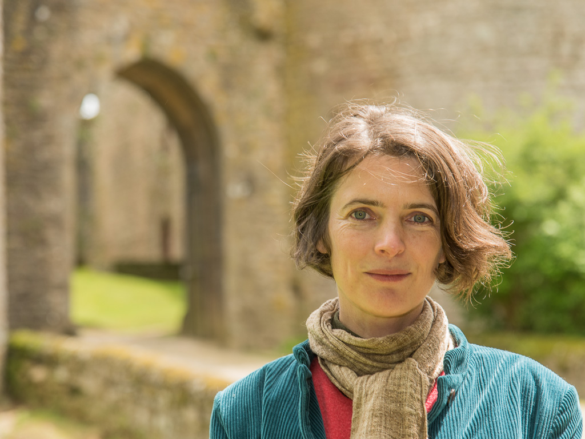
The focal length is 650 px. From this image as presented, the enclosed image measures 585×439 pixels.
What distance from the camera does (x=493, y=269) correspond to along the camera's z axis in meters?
1.63

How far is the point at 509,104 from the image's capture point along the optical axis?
25.9 feet

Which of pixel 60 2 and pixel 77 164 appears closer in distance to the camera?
pixel 60 2

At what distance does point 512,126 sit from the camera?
758 cm

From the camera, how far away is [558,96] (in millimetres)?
7893

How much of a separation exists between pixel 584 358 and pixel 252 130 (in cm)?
506

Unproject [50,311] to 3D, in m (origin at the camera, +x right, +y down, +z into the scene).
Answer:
(-2.71, 1.03, 7.32)

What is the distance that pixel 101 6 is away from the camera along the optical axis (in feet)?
25.1

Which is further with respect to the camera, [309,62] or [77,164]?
[77,164]

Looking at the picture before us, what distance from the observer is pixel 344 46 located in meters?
8.60

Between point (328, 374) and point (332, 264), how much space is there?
241mm

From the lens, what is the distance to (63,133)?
7435mm

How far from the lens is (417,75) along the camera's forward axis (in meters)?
8.23

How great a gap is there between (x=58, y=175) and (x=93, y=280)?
8482 millimetres

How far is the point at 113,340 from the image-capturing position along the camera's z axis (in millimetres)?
8946

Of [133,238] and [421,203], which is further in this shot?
[133,238]

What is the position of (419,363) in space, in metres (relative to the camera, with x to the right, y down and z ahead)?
(0.24, 0.27, 1.24)

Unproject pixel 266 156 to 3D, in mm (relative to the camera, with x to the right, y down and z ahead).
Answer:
(-351, -845, 8807)

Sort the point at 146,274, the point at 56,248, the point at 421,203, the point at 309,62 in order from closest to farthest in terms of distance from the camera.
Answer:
the point at 421,203, the point at 56,248, the point at 309,62, the point at 146,274

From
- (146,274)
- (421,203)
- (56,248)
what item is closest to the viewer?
(421,203)

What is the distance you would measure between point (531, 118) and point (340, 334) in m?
6.38

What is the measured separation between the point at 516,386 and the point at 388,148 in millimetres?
513

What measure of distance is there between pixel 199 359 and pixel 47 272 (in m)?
1.96
